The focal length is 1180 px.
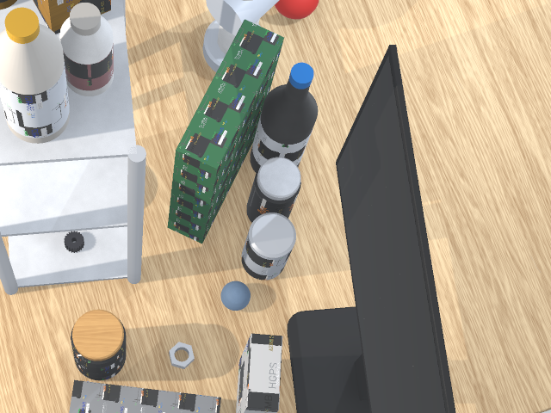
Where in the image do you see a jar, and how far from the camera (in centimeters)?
(274, 188), 162.3 centimeters

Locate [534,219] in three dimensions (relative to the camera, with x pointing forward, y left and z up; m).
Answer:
(1.814, -0.398, -0.021)

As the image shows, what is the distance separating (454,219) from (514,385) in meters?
0.26

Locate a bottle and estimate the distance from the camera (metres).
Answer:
[33,78], 1.104 metres

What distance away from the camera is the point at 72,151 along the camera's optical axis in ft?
4.08

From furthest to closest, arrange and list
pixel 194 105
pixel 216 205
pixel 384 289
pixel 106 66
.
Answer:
pixel 194 105, pixel 216 205, pixel 384 289, pixel 106 66

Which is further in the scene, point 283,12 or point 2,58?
point 283,12

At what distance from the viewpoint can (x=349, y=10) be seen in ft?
6.22

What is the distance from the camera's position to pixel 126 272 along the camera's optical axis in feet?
5.59

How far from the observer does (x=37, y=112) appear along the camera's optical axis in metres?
1.17

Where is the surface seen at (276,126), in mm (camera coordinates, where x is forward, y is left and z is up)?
(1604, -2, 109)

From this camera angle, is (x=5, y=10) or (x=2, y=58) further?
(x=5, y=10)

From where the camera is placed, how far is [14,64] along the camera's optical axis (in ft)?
3.58

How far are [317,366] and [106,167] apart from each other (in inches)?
17.11

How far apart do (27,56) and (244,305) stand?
26.97 inches

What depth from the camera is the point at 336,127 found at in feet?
5.99

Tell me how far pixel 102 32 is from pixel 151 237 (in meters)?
0.60

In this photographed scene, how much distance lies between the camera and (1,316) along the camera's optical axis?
5.470 ft

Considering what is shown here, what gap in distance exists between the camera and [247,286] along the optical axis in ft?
5.56
